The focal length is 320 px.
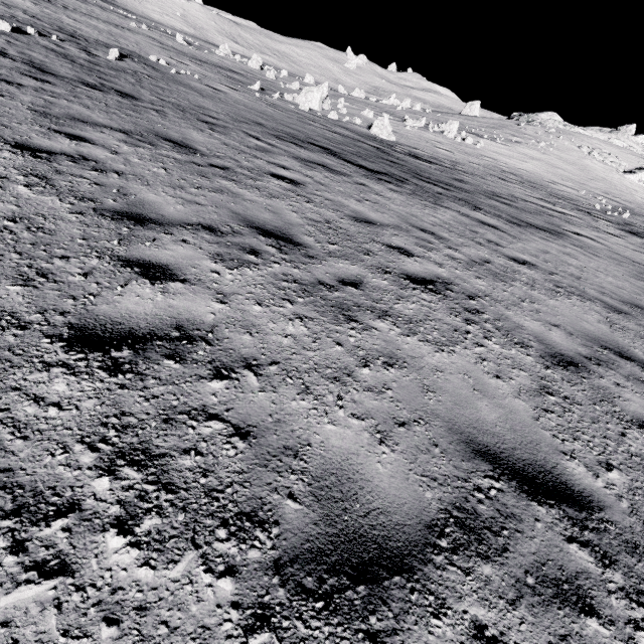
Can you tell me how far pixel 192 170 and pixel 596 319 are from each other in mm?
7951

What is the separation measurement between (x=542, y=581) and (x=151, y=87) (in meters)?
14.9

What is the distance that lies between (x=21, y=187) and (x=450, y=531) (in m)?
5.32

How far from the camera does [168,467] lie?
182 cm

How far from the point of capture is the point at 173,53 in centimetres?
2277

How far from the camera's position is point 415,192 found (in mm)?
10461

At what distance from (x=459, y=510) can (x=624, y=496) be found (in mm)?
1727

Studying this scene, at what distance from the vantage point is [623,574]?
2.15 meters

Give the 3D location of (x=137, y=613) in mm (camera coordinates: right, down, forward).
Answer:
(-771, 1217, 1345)

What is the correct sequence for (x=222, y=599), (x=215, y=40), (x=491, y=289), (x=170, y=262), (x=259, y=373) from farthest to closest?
(x=215, y=40) → (x=491, y=289) → (x=170, y=262) → (x=259, y=373) → (x=222, y=599)

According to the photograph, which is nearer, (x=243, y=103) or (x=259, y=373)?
(x=259, y=373)

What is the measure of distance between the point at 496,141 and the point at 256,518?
153 ft

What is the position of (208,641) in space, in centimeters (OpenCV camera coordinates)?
(-47, 133, 134)

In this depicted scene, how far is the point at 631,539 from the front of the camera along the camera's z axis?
2.38 meters

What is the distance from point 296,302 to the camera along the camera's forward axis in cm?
350

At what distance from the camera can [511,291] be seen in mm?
5863

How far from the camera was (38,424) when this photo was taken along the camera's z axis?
1795 millimetres

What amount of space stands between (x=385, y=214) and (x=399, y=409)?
18.5 feet

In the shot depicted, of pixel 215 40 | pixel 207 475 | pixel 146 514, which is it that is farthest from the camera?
pixel 215 40

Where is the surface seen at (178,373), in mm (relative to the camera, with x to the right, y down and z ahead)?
(-1037, 375, 2328)

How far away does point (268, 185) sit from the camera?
6398 mm

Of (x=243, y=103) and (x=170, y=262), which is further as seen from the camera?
(x=243, y=103)

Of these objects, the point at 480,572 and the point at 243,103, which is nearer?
the point at 480,572
